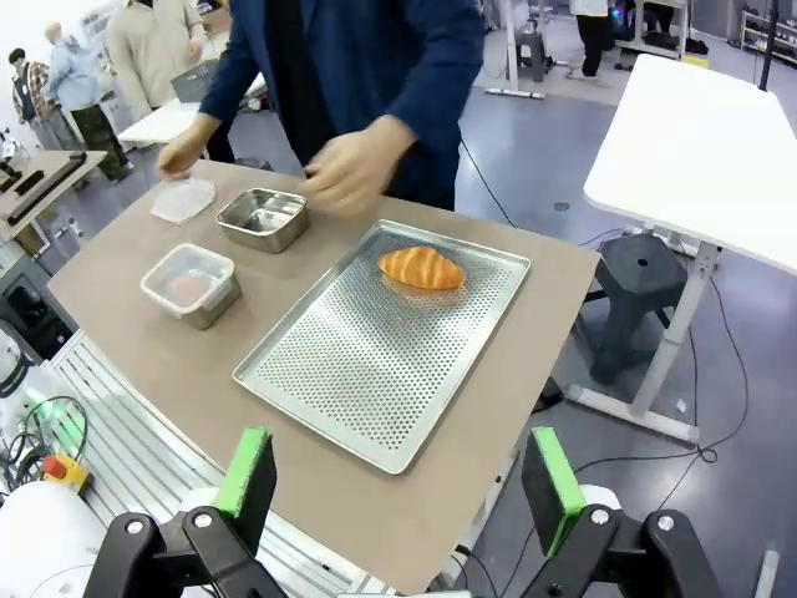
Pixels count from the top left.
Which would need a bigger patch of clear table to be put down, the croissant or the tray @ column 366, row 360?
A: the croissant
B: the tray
B: the tray
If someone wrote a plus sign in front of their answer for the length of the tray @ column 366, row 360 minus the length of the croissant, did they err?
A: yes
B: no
B: no
